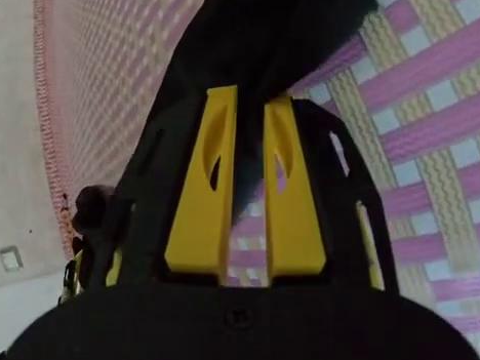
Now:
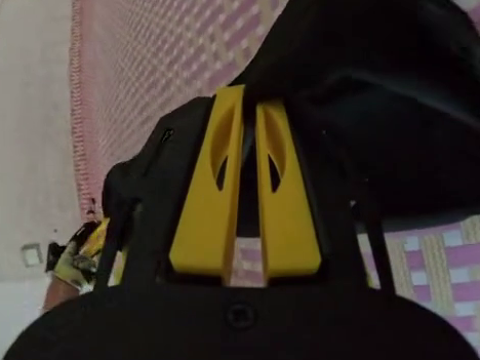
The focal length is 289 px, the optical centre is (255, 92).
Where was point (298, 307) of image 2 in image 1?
on the gripper
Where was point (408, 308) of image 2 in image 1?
on the gripper
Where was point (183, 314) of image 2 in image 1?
on the gripper
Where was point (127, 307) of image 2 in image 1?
on the gripper
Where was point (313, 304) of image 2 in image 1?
on the gripper
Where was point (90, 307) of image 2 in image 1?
on the gripper
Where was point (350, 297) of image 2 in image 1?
on the gripper
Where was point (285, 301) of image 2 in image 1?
on the gripper
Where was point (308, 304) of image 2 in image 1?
on the gripper
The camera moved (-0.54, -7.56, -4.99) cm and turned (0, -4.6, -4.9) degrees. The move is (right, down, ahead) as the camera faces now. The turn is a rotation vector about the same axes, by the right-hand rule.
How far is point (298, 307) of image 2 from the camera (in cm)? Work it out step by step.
In image 1: it moves with the camera, so can't triangulate
Depth by eye ≈ 4.5 cm
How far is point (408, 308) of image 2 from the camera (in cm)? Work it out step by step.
In image 1: it moves with the camera, so can't triangulate
Depth by eye ≈ 4.4 cm
